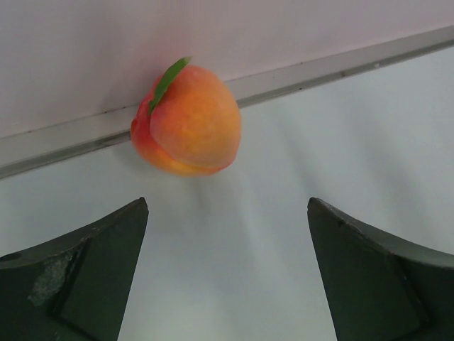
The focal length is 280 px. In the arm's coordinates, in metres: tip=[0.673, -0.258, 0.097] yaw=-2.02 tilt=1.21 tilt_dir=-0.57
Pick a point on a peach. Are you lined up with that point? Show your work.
Peach: pixel (188, 129)
Spot straight below the gripper: (201, 216)
Error right in the picture ≈ -0.020 m
Error up in the picture ≈ 0.046 m
Picture right, in the arm's axes = (cos(yaw), sin(yaw)) = (cos(-2.02), sin(-2.02)) = (-0.434, -0.901)
Picture up, in the arm's axes = (-sin(yaw), cos(yaw)) = (0.901, -0.434)
Move = error right × picture right + error up × picture up = -0.020 × (-0.434, -0.901) + 0.046 × (0.901, -0.434) = (0.050, -0.002) m
Target = tip + move = (0.673, -0.258) + (0.050, -0.002) = (0.723, -0.260) m
Distance to move = √(0.050² + (-0.002)²) = 0.050 m
Lined up (within 0.02 m)? 0.050 ≥ 0.02, so no
